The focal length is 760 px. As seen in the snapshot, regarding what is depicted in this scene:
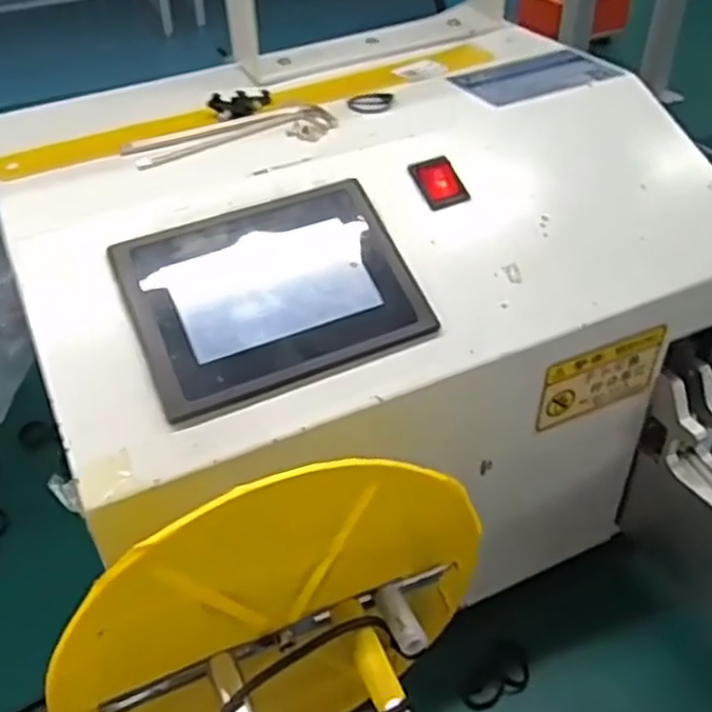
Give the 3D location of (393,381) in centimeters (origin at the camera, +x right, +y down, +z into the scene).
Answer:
(1.7, 1.2, 36.5)

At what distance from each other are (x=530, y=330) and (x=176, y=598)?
20.9 centimetres

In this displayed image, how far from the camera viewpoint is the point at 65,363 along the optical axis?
1.104 feet

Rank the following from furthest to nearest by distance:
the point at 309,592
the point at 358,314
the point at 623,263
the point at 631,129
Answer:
the point at 631,129 > the point at 623,263 > the point at 358,314 > the point at 309,592

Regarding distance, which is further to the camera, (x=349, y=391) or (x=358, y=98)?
(x=358, y=98)

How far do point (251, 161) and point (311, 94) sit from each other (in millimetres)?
90

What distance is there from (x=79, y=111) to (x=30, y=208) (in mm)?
133

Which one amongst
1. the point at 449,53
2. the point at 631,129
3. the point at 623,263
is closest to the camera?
the point at 623,263

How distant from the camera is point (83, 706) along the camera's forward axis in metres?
0.31

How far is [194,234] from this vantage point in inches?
14.74

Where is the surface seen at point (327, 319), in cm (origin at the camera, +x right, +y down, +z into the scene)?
(-1.4, -1.8, 36.5)

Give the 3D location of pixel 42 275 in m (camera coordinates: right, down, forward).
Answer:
(-0.151, -0.039, 0.352)

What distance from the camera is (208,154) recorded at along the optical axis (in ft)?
1.35

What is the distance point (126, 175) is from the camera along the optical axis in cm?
40.1

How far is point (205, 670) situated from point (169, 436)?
0.10 metres

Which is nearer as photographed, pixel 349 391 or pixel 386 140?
pixel 349 391

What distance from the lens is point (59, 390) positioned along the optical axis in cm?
33.2

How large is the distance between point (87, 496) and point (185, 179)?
0.17 metres

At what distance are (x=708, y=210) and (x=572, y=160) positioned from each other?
0.259 ft

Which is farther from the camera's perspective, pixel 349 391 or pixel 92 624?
pixel 349 391

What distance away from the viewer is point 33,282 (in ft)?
1.15

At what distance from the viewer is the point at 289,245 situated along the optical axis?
0.38 meters

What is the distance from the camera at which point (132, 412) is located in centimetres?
33.5
